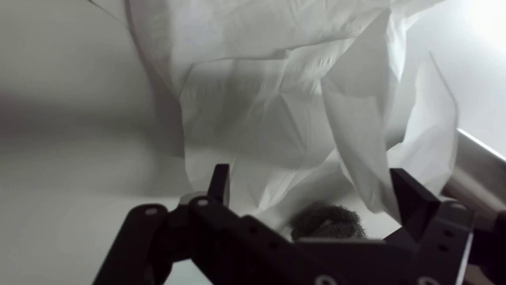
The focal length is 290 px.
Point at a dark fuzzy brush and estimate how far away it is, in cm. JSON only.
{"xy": [325, 221], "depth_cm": 39.1}
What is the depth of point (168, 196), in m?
0.306
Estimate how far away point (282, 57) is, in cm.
23.9
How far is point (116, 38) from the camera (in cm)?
20.1
